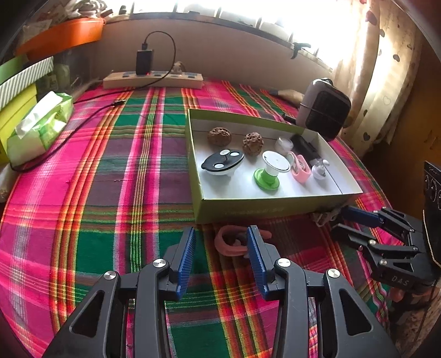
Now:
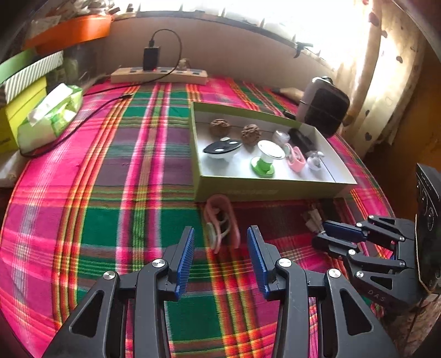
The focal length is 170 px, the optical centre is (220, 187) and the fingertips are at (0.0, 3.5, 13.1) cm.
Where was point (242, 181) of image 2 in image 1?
[246, 202]
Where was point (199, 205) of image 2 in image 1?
[201, 226]
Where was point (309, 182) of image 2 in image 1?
[316, 197]
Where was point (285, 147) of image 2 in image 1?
[288, 156]
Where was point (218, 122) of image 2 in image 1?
[217, 131]
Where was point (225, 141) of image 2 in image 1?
[225, 154]
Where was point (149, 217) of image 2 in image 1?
[147, 242]
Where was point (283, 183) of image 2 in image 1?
[289, 200]
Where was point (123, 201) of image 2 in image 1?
[117, 223]
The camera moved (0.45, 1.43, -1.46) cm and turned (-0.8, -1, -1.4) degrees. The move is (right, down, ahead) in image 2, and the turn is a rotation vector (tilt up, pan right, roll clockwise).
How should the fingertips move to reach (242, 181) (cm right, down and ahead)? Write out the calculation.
Same point in image 1: (246, 202)
Lens distortion: small
Corrected for the turn = (246, 202) rotated by (0.8, 1, 1.4) degrees = (249, 200)
Disparity in y = 200 - 181 = 19 px
Pixels from centre = 200 - 187 = 13 px
Depth = (focal length * move down - pixels from centre * move ahead) / disparity = (170 * 1.43 - 13 * (-1.46)) / 19 = (243.1 - (-18.98)) / 19 = 262.08 / 19 = 13.8 cm
Right of the camera = (x - centre x) * depth / focal length = (242 - 220) * 13.8 / 170 = 1.8 cm
Down from the camera = (y - centre y) * depth / focal length = (181 - 187) * 13.8 / 170 = -0.5 cm
From the fingertips = (right, down, depth) - fingertips = (1.8, -0.5, 13.8) - (0.0, 3.5, 13.1) = (1.8, -4.0, 0.7) cm
If I closed now, would that point be between the fingertips? no
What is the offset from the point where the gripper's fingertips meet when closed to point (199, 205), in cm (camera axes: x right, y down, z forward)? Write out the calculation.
Same point in image 1: (201, 226)
Lens distortion: small
Corrected for the turn = (201, 226) rotated by (0.8, 1, 1.4) degrees = (203, 223)
Disparity in y = 223 - 205 = 18 px
Pixels from centre = 223 - 187 = 36 px
Depth = (focal length * move down - pixels from centre * move ahead) / disparity = (170 * 1.43 - 36 * (-1.46)) / 18 = (243.1 - (-52.56)) / 18 = 295.66 / 18 = 16.4 cm
Right of the camera = (x - centre x) * depth / focal length = (199 - 220) * 16.4 / 170 = -2.0 cm
Down from the camera = (y - centre y) * depth / focal length = (205 - 187) * 16.4 / 170 = 1.7 cm
From the fingertips = (right, down, depth) - fingertips = (-2.0, 1.7, 16.4) - (0.0, 3.5, 13.1) = (-2.0, -1.8, 3.3) cm
If I closed now, would that point be between the fingertips? no
